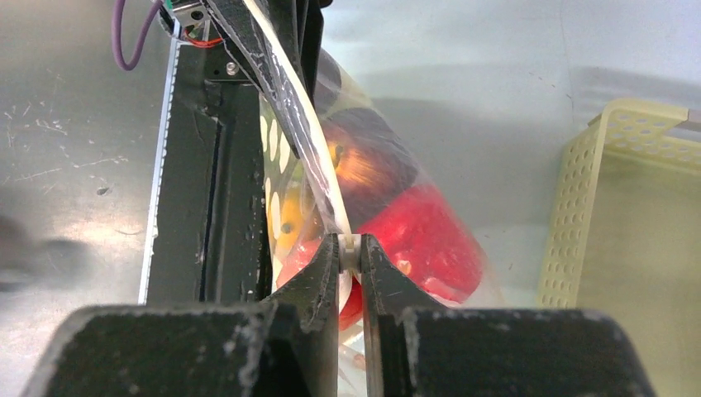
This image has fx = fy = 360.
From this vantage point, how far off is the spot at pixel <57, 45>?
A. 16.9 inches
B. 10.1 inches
A

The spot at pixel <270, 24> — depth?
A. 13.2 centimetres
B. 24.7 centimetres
A

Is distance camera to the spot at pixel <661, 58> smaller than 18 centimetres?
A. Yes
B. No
B

